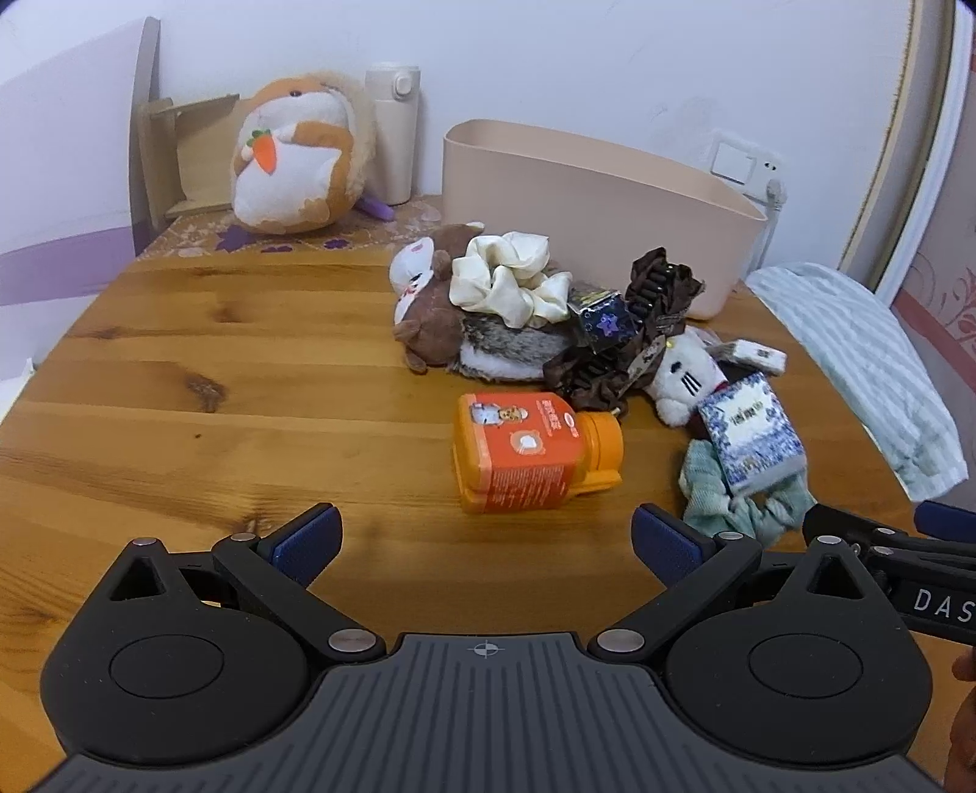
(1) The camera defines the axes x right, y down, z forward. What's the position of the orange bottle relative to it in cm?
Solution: (1.6, 2.3, 20.8)
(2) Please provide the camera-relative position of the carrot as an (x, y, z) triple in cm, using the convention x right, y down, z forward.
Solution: (-21.6, -24.6, 34.9)
